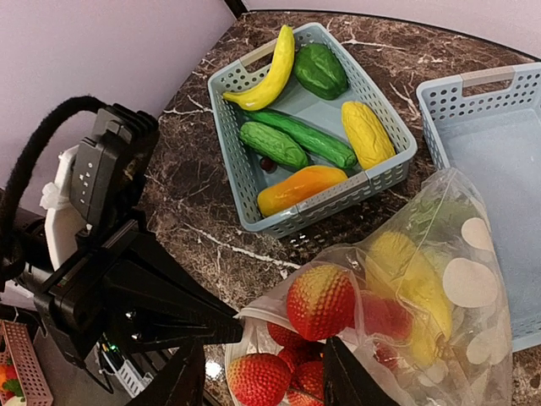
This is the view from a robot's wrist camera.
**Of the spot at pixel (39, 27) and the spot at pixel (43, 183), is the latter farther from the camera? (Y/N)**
Y

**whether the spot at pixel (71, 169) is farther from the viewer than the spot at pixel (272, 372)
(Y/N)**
N

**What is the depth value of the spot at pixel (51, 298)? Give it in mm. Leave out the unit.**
109

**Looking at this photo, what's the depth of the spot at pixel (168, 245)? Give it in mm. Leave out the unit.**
465

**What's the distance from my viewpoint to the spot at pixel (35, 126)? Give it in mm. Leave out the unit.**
443

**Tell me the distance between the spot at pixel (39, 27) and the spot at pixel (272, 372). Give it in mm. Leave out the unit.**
650

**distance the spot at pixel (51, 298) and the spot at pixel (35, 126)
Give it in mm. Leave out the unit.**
527

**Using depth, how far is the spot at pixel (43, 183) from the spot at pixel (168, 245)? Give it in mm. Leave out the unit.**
336

